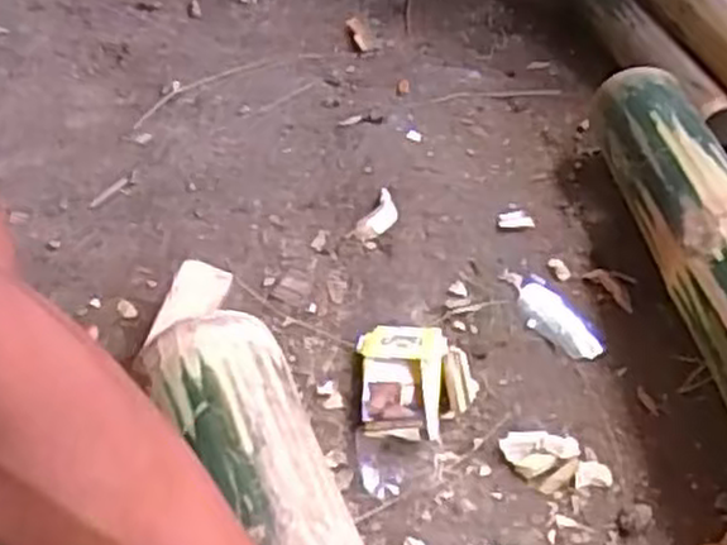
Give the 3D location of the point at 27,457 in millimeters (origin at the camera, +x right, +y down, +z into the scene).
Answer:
(-119, 65, 348)

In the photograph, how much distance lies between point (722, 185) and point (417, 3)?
574 millimetres

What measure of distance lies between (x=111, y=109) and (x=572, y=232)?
0.543 m

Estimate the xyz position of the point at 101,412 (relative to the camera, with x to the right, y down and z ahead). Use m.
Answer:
(-0.096, 0.051, 0.356)

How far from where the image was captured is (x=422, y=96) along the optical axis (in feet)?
3.358

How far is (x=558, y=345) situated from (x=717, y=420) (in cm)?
13.9

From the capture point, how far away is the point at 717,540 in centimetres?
67.2

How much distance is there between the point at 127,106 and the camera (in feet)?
3.540

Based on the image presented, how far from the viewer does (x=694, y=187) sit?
0.779 m

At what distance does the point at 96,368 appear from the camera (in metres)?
0.357

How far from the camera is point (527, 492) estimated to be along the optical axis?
70.5 cm

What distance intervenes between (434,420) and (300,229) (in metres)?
0.258

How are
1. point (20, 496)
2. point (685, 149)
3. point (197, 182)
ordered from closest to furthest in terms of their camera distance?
point (20, 496) < point (685, 149) < point (197, 182)

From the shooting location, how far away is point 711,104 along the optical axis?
2.979 feet

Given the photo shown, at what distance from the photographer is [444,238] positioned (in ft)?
2.826

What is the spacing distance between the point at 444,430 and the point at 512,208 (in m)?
0.244

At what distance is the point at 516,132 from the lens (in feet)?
3.225

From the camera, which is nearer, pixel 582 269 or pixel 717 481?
pixel 717 481

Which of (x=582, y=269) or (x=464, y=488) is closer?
(x=464, y=488)

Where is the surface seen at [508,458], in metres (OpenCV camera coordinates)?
(0.112, 0.142, 0.722)

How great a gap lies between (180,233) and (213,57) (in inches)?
12.74

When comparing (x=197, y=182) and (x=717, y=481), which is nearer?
(x=717, y=481)

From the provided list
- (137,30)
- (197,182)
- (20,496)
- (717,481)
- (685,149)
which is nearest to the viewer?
(20,496)
